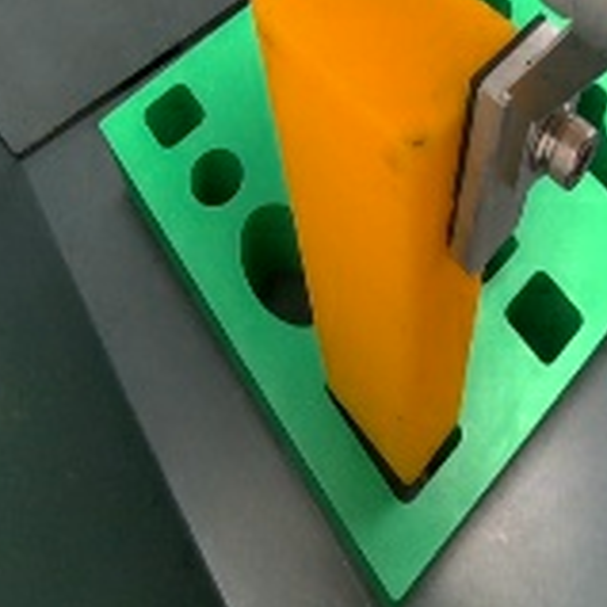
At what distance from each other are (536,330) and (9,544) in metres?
0.238

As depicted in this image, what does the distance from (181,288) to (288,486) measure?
0.103 metres

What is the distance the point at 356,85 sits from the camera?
110mm

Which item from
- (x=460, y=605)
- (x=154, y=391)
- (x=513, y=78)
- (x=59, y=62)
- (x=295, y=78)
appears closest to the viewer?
(x=513, y=78)

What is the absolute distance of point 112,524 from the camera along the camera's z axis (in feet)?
0.798

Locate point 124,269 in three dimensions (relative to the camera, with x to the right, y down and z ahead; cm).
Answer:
(-9.9, -1.5, 34.3)

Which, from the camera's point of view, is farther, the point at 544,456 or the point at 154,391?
the point at 154,391

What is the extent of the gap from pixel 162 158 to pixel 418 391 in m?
0.184

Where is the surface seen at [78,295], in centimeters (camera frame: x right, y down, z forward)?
(-12.3, -0.3, 33.8)

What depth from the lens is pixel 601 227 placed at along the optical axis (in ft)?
0.889

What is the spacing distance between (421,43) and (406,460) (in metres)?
0.129

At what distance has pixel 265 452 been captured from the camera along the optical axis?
0.984ft

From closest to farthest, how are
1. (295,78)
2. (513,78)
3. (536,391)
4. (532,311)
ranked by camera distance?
(513,78), (295,78), (536,391), (532,311)

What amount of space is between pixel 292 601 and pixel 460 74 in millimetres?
217

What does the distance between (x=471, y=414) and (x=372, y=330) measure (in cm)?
10.1

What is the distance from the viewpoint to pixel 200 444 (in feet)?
0.998

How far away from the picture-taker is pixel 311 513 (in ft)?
0.945

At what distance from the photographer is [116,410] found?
0.301m

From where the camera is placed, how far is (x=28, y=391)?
24.7 centimetres

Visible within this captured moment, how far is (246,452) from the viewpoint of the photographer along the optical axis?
30.1cm

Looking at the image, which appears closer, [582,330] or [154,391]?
[582,330]

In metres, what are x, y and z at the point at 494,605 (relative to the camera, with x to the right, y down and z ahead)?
(0.086, 0.102, 0.267)

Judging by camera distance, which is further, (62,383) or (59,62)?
(59,62)
